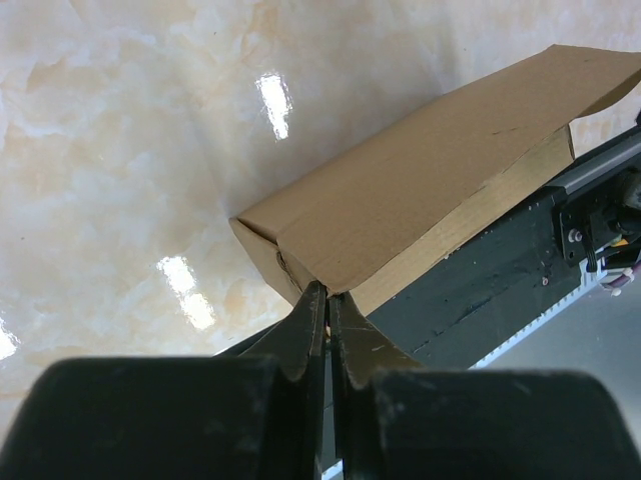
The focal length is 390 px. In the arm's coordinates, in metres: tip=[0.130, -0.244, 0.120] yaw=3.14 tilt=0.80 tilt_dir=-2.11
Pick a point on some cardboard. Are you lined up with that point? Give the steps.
Cardboard: at (373, 219)
Going straight down, the gripper lands at: (299, 272)
Error right in the image: about 0.016 m
Error up in the image: about 0.027 m
Image right, in the arm's axes = (cos(yaw), sin(yaw)) = (cos(3.14), sin(3.14)) = (-1.000, 0.002)
Image up, in the arm's axes = (-sin(yaw), cos(yaw)) = (-0.002, -1.000)
Move = error right * image right + error up * image up = 0.016 * (-1.000, 0.002) + 0.027 * (-0.002, -1.000) = (-0.016, -0.027) m
New position = tip + move = (0.130, -0.244) + (-0.016, -0.027) = (0.114, -0.271) m
Length of the move = sqrt((-0.016)^2 + (-0.027)^2) = 0.031 m
Lined up (within 0.02 m)? 0.031 >= 0.02, so no
